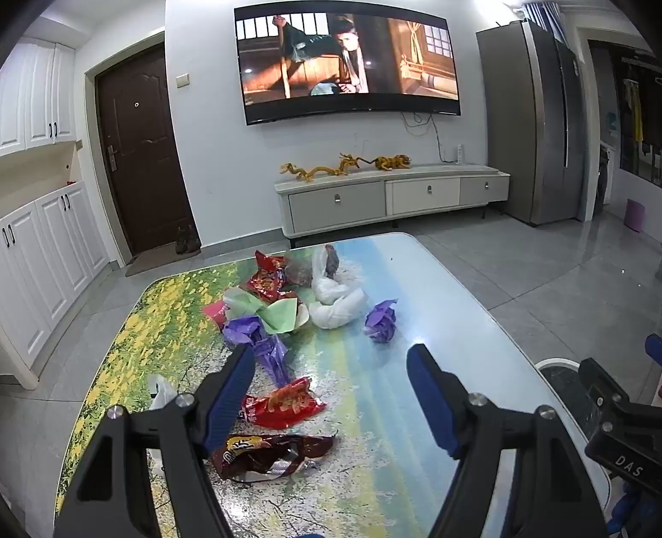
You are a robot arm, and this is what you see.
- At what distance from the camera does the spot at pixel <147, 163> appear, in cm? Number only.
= 176.2
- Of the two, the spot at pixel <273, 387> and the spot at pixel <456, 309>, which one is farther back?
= spot at pixel <456, 309>
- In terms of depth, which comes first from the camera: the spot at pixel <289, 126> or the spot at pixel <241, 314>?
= spot at pixel <241, 314>
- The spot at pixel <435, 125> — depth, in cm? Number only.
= 166.3
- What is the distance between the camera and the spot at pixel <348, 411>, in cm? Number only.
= 21.5
